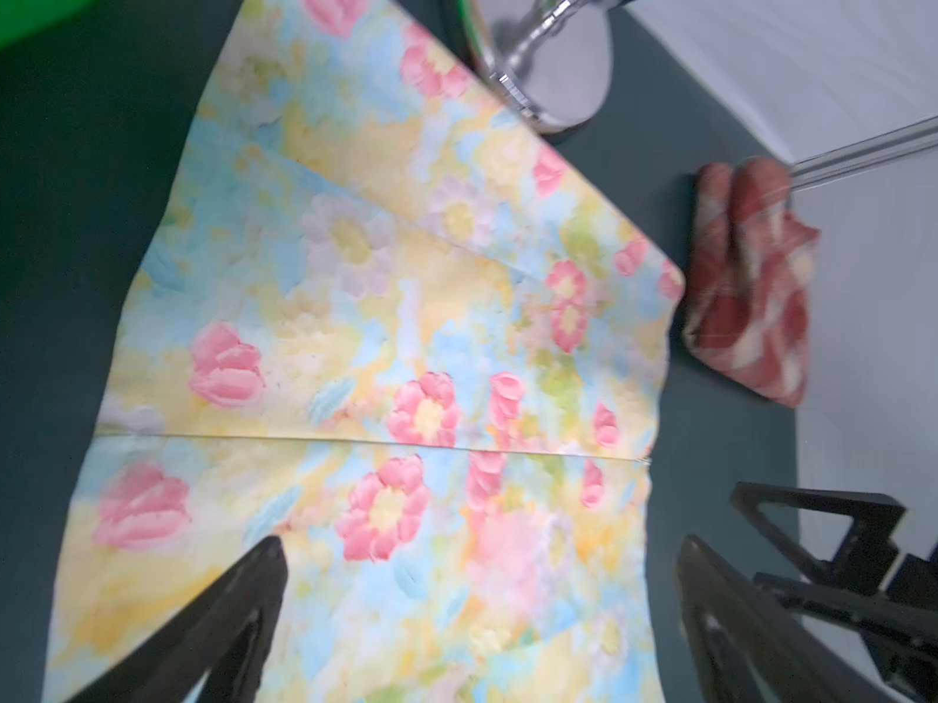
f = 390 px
> Please report the distance between the fingertips and the cloth located at column 388, row 369.
My estimate: 5.3 in.
